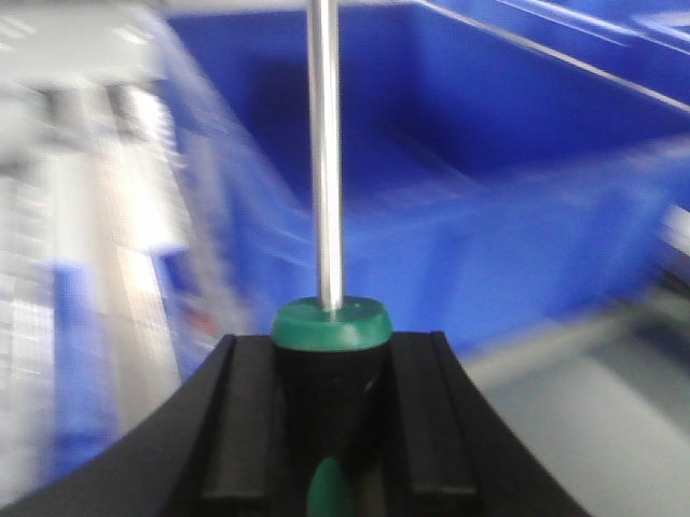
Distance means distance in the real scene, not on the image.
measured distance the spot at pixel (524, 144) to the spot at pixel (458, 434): 51 centimetres
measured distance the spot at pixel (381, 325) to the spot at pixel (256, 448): 4 centimetres
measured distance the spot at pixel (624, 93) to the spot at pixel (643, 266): 14 centimetres
